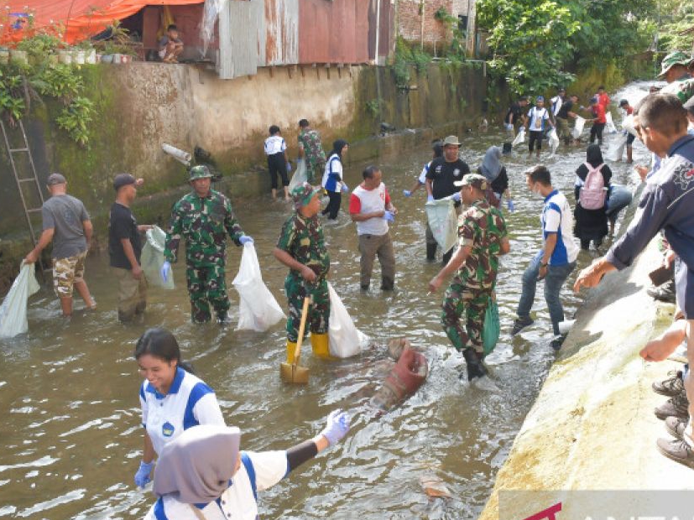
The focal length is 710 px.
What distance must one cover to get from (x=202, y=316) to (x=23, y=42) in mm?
5215

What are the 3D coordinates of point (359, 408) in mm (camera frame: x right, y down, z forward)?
(107, 1251, 6059)

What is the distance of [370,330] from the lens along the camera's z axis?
779 cm

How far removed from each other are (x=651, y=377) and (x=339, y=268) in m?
5.81

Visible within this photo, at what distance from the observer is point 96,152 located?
1119cm

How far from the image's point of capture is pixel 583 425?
4.45 meters

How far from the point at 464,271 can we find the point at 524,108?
1934cm

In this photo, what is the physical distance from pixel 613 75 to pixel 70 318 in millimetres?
33937

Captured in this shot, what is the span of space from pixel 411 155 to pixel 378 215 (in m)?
14.2

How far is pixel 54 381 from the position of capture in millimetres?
6658

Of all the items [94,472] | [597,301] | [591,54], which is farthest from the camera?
[591,54]

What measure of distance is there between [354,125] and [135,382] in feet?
50.5

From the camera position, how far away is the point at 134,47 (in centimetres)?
1383

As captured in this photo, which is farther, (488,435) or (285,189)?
(285,189)

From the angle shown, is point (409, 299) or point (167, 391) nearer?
point (167, 391)

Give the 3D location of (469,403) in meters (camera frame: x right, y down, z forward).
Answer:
(1.04, 1.22, 6.10)

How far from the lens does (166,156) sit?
12.9 metres

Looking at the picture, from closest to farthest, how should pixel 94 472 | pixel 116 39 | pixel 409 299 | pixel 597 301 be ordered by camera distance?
pixel 94 472, pixel 597 301, pixel 409 299, pixel 116 39

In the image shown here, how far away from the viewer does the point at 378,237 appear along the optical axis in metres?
8.68

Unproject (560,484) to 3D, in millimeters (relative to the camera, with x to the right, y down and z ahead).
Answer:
(1171, 1227, 3932)

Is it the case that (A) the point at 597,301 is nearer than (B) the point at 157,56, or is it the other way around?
(A) the point at 597,301

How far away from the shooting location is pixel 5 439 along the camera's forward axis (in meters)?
5.66

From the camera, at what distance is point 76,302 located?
29.2 ft
